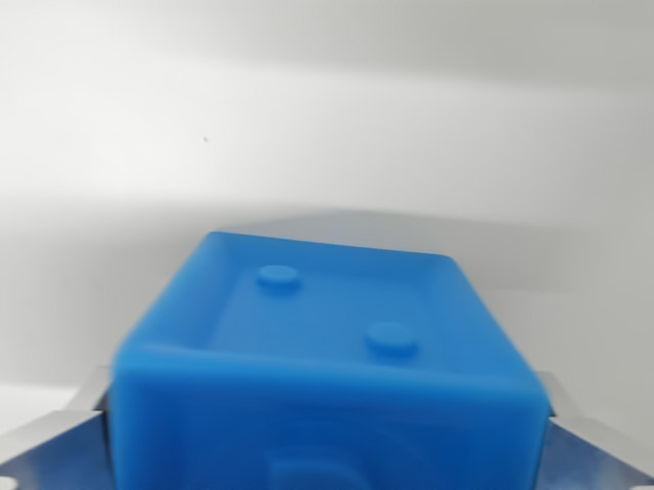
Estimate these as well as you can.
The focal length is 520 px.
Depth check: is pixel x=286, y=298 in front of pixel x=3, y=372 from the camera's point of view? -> yes
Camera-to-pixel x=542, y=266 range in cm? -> 11.2 centimeters
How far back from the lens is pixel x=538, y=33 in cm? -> 9.9 centimeters
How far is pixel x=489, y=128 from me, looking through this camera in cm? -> 10.4 centimeters
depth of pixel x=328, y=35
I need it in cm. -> 9.9 centimeters
